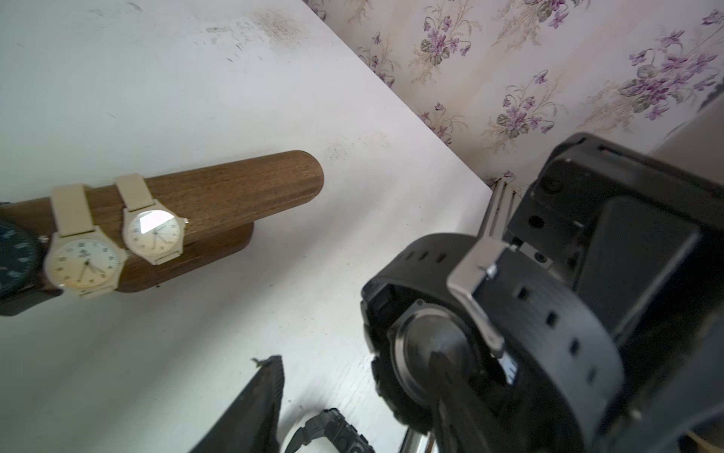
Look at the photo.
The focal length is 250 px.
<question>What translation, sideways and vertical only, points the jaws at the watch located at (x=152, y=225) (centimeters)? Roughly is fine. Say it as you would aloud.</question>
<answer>Left fourteen centimetres, up one centimetre.</answer>
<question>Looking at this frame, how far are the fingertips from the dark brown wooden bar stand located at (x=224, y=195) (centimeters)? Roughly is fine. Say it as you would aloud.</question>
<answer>Seventeen centimetres.</answer>
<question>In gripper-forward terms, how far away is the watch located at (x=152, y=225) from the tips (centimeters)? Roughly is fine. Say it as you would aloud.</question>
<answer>Nine centimetres.</answer>
